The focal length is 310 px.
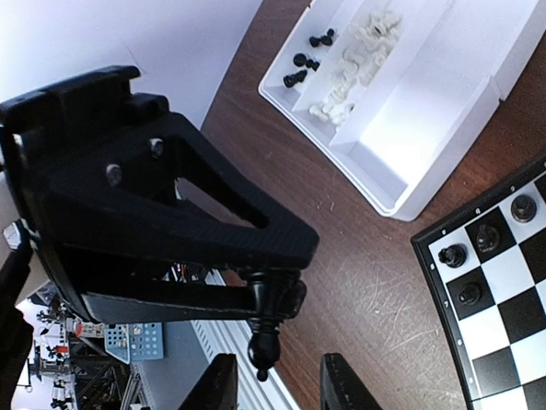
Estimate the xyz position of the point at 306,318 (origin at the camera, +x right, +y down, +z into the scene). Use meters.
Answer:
(0.036, 0.125, 0.329)

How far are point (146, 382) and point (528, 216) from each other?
847 mm

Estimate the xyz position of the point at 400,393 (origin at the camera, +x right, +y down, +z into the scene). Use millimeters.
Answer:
(113, 167, 226)

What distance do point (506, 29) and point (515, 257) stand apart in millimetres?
195

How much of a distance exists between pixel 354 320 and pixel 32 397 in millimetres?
3654

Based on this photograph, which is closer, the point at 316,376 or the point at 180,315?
the point at 180,315

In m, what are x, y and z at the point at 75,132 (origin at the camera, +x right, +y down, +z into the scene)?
(-0.066, -0.024, 0.088)

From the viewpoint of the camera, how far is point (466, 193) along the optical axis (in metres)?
0.219

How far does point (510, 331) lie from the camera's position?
159mm

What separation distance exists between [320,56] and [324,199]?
190mm

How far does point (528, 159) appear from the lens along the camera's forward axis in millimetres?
179

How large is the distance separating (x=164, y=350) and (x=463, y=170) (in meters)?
0.643

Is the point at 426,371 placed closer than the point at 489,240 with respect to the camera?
No

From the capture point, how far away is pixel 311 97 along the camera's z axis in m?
0.346

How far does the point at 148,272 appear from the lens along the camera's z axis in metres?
0.113

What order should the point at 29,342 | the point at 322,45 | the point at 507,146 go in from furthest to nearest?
the point at 322,45, the point at 507,146, the point at 29,342

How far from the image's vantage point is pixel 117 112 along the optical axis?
104 mm

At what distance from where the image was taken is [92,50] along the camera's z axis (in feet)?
1.559

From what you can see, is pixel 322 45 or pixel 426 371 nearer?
pixel 426 371

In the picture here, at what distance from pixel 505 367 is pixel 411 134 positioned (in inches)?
8.31

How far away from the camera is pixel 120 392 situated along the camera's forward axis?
2723 mm

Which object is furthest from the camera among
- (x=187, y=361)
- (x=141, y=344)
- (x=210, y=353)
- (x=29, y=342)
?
(x=141, y=344)

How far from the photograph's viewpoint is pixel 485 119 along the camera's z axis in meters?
0.204
